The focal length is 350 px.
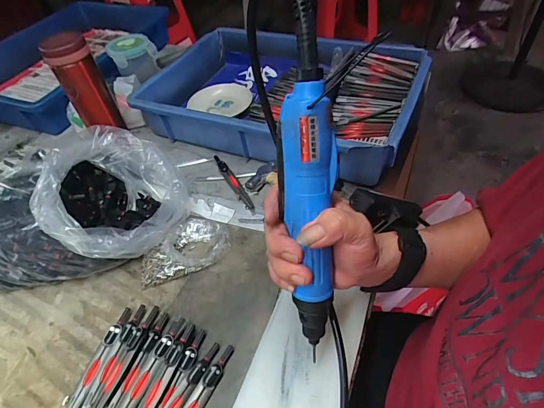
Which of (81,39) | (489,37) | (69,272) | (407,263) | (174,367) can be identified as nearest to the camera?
(407,263)

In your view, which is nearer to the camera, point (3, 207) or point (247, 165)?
point (3, 207)

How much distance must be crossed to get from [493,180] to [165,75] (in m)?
1.239

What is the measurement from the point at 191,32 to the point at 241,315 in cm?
258.8

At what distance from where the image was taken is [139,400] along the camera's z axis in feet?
1.073

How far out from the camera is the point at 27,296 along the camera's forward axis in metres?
0.435

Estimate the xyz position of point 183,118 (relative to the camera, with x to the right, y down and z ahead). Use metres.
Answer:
(-0.140, -0.135, 0.558)

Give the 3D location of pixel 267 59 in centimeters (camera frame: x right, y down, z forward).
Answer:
(-1.0, -30.2, 73.8)

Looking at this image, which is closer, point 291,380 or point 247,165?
point 291,380

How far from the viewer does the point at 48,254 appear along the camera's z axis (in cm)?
40.3

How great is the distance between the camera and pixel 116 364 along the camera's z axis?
35.1cm

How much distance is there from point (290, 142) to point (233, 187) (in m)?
0.295

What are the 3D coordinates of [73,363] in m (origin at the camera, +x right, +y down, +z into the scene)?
(-0.211, 0.169, 0.374)

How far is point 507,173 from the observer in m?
1.348

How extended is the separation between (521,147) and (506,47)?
2.239 ft

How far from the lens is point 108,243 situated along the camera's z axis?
1.295ft

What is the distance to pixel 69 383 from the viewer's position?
36.1 centimetres

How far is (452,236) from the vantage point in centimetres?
33.4

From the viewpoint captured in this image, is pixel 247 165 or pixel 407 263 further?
pixel 247 165

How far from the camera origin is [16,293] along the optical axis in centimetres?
43.9

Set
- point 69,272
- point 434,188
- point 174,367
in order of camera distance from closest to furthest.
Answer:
1. point 174,367
2. point 69,272
3. point 434,188

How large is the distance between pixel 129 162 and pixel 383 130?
39.4cm
